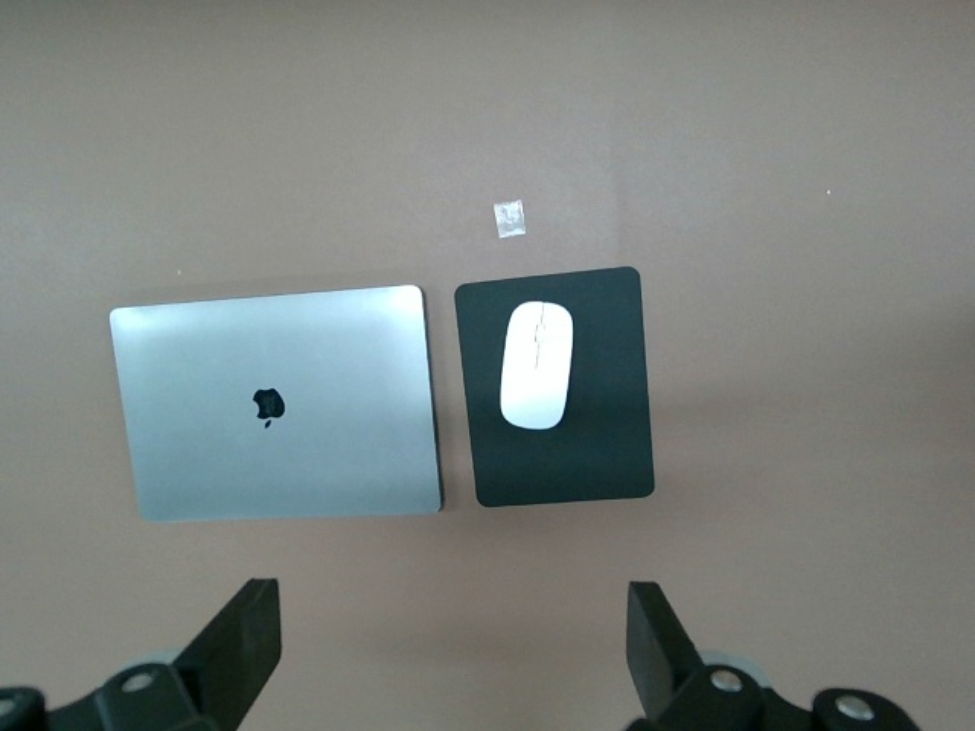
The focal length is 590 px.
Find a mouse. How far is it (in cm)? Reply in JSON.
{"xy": [537, 366], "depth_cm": 50.8}
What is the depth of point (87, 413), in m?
0.582
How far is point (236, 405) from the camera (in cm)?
55.4
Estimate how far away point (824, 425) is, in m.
0.510
